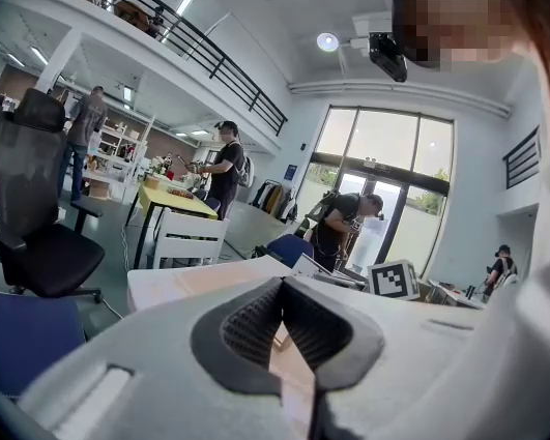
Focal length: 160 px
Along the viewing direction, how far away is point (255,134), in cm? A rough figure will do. 365
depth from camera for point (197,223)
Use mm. 767
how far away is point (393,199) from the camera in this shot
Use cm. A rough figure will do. 295
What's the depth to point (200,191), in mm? 2143
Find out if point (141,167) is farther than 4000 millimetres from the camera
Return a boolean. true
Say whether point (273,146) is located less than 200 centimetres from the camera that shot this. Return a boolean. false
